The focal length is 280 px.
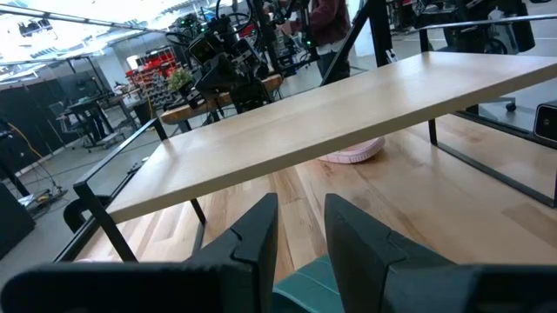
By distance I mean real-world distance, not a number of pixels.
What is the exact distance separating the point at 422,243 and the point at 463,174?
0.141 m

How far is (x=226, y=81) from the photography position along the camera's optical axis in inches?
24.05

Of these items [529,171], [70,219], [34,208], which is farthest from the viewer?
[34,208]

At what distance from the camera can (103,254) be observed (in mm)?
467

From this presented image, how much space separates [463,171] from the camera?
1.247ft

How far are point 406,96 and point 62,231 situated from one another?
3.711 meters

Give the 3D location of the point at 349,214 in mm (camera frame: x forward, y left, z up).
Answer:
(84, -21, -16)

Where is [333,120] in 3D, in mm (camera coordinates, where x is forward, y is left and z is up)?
(261, -49, 36)

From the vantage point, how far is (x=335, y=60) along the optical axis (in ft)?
2.376

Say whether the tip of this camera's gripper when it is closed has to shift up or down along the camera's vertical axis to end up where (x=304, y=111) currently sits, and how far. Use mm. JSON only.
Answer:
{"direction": "up", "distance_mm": 72}

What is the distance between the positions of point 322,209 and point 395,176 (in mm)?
124

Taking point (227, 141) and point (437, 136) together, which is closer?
point (227, 141)

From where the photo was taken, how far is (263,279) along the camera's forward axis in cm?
6.8

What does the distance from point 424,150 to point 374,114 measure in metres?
0.267

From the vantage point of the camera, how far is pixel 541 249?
250mm

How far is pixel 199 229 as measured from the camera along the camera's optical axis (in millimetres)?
449

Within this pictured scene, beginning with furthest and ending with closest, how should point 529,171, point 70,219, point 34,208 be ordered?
point 34,208
point 70,219
point 529,171

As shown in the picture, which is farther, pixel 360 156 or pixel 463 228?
pixel 360 156

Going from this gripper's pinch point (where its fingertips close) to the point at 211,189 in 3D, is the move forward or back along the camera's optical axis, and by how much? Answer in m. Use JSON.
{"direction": "forward", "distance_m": 0.114}

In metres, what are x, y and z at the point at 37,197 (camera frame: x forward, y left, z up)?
(3.761, 3.269, -0.523)

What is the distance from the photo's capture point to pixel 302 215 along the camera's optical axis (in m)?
0.403

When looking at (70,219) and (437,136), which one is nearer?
(437,136)

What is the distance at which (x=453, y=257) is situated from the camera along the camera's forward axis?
0.268 meters

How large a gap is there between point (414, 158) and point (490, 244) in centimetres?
19.6

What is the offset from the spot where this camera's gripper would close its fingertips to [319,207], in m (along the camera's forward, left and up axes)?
(0.298, -0.047, -0.051)

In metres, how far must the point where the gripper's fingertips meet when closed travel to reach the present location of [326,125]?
0.154

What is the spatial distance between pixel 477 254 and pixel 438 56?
0.242m
